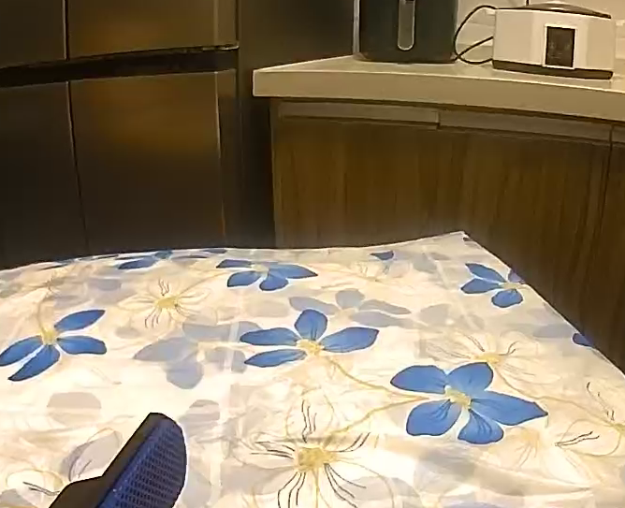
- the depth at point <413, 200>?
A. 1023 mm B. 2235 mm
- A
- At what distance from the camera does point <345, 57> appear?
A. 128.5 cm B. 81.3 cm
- A
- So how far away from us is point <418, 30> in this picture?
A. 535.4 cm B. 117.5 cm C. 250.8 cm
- B
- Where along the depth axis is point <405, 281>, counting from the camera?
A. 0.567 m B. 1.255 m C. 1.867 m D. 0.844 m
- A
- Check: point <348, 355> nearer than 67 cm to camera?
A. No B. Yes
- B
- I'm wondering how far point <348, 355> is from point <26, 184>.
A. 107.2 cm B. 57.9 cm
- A
